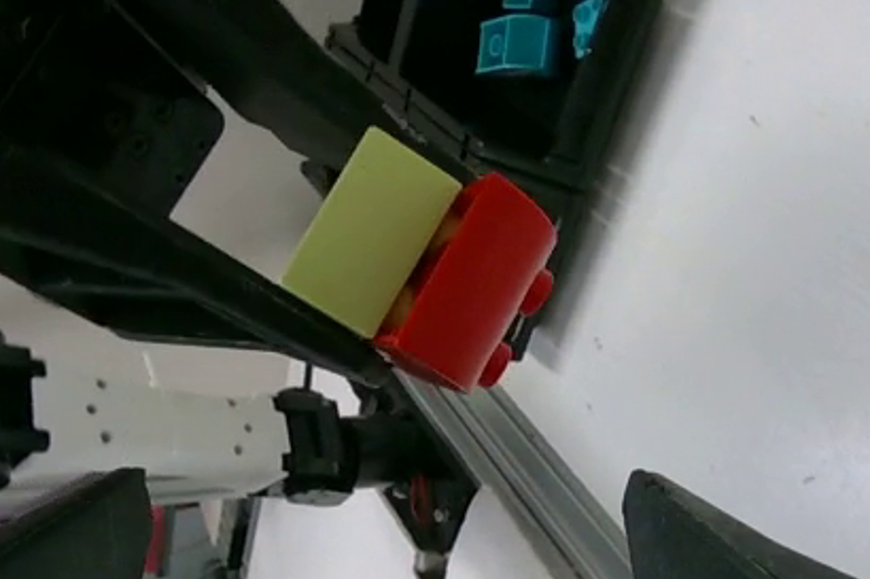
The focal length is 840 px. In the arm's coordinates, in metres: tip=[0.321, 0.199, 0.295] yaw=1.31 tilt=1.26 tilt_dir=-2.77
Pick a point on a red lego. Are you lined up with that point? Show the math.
Red lego: pixel (480, 278)
Spot straight below the gripper: right of the image
Error right in the image ≈ 0.018 m, after correcting for the viewing angle (in raw pixels, the point is left of the landing spot)
Error up in the image ≈ 0.036 m
Image right, in the arm's axes = (cos(yaw), sin(yaw)) = (cos(1.31), sin(1.31)) = (0.258, 0.966)
Image up, in the arm's axes = (-sin(yaw), cos(yaw)) = (-0.966, 0.258)
Move = error right · image right + error up · image up = 0.018 · (0.258, 0.966) + 0.036 · (-0.966, 0.258) = (-0.030, 0.027) m
Goal = tip + move = (0.321, 0.199) + (-0.030, 0.027) = (0.291, 0.226) m
Length of the move = √((-0.030)² + 0.027²) = 0.040 m
Lined up (within 0.02 m)? 0.040 ≥ 0.02, so no
